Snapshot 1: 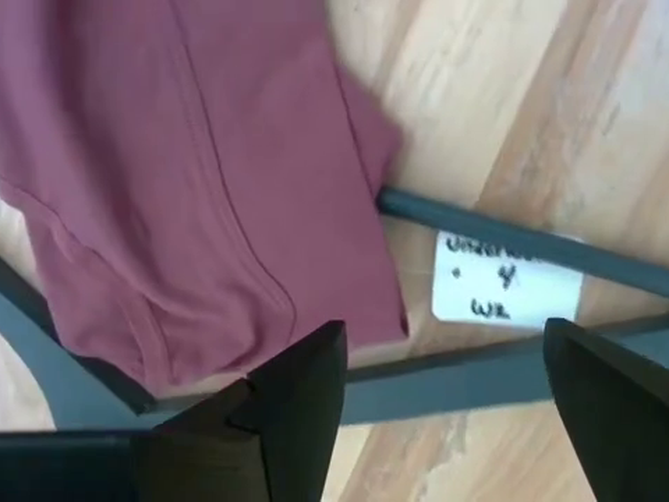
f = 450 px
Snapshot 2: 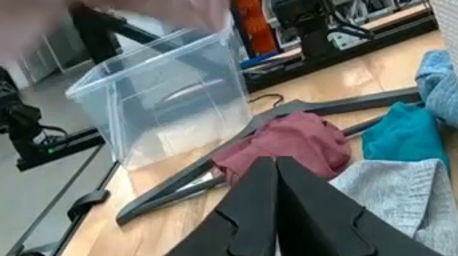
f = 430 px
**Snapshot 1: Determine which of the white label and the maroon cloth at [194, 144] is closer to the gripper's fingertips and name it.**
white label

